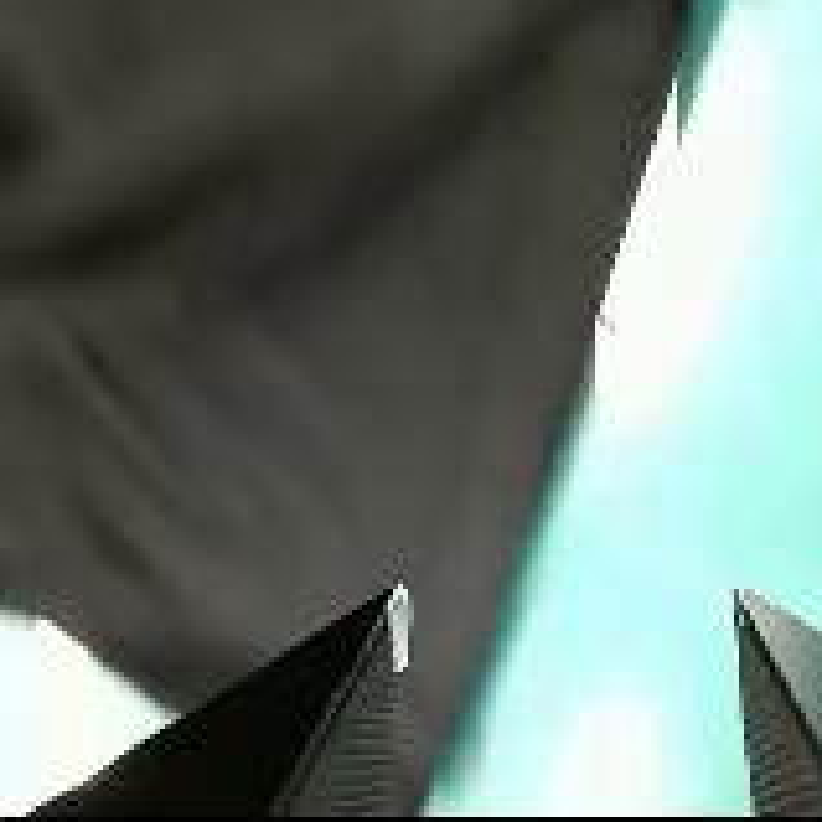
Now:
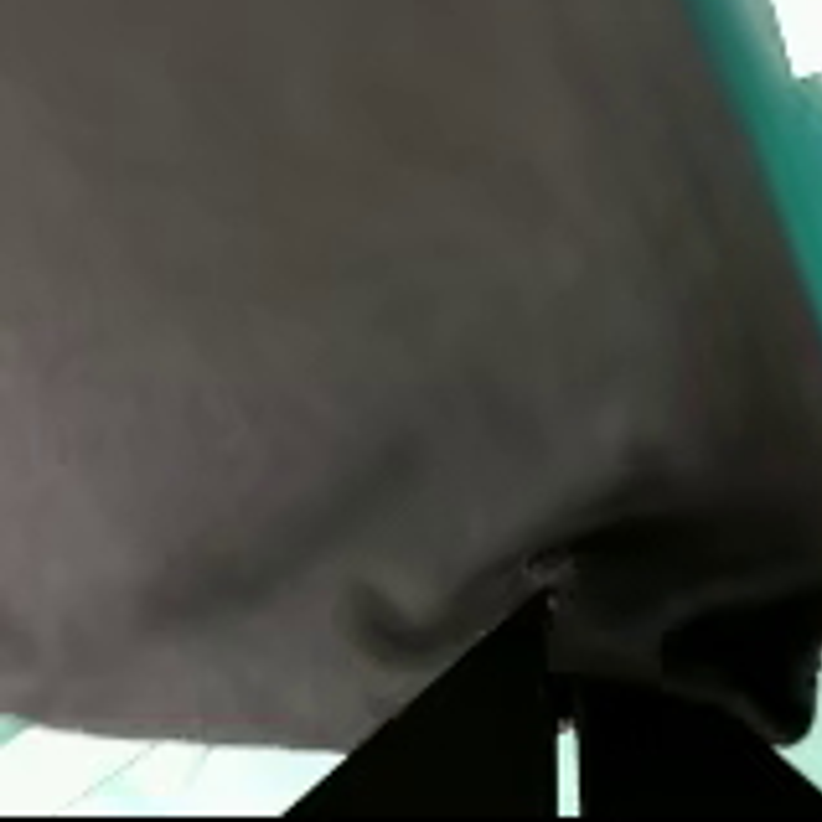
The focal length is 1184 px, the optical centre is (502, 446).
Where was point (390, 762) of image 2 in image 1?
on the gripper
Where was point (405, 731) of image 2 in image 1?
on the gripper
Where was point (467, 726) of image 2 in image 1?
on the gripper
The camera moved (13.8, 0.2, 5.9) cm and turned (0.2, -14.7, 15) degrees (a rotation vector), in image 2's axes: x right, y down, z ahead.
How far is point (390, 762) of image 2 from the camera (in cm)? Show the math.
In image 1: it moves with the camera, so can't triangulate
Depth by eye ~ 11.2 cm
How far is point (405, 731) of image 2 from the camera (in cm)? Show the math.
In image 1: it moves with the camera, so can't triangulate
Depth by eye ~ 12.0 cm
